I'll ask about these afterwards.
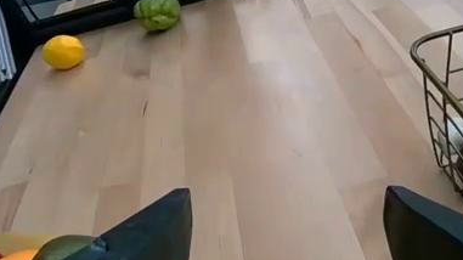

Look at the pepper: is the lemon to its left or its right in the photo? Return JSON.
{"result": "left"}
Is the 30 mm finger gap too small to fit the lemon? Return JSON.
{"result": true}
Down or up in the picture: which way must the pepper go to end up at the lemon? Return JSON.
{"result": "down"}
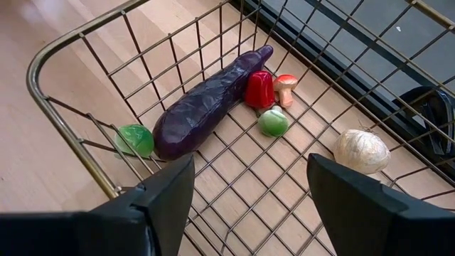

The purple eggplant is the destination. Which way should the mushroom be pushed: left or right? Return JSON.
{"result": "left"}
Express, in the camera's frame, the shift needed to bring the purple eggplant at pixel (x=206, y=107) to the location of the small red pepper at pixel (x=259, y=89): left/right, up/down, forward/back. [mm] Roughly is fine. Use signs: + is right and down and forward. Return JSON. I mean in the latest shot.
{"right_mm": 53, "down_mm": -20, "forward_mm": 28}
